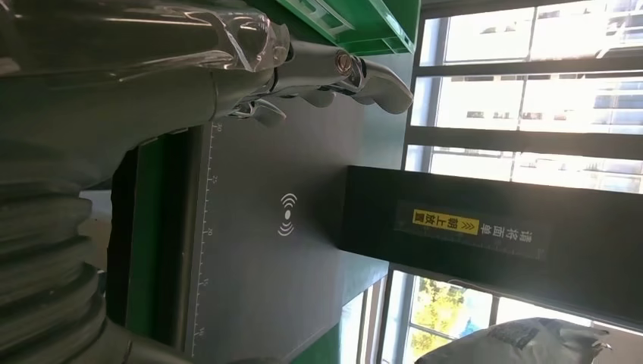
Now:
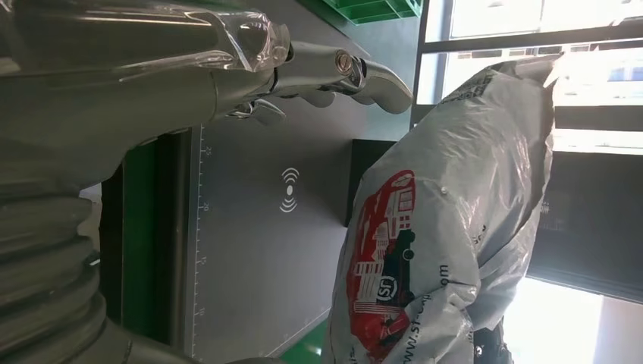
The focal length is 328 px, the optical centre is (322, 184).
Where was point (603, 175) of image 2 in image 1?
[580, 207]
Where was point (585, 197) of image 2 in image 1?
[565, 227]
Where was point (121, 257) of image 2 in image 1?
[129, 278]
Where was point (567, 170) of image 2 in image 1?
[548, 201]
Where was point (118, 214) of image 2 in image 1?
[128, 238]
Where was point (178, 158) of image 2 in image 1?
[187, 187]
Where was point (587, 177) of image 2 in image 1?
[566, 209]
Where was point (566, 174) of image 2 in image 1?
[547, 205]
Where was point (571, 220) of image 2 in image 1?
[552, 249]
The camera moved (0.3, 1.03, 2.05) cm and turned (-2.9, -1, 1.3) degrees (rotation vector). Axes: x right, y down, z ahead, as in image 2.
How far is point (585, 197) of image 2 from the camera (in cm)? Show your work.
In image 1: (565, 227)
Lens distortion: small
With the camera's turn undone = (565, 227) rotated by (2.9, 1, -1.3) degrees = (573, 205)
Disparity in x = 573 − 585 = -12 px
Pixels from centre = 573 − 322 = 251 px
Depth = (focal length × move right − pixels from centre × move ahead) ÷ disparity = (328 × 0.3 − 251 × 2.05) ÷ (-12) = (98.4 − 514.55) ÷ (-12) = -416.15 ÷ (-12) = 34.7 cm
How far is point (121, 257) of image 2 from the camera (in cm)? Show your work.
In image 1: (129, 278)
Lens distortion: small
With the camera's turn undone = (129, 278) rotated by (2.9, 1, -1.3) degrees = (141, 264)
Disparity in x = 141 − 121 = 20 px
Pixels from centre = 141 − 322 = -181 px
Depth = (focal length × move right − pixels from centre × move ahead) ÷ disparity = (328 × 0.3 − (-181) × 2.05) ÷ 20 = (98.4 − (-371.05)) ÷ 20 = 469.45 ÷ 20 = 23.5 cm
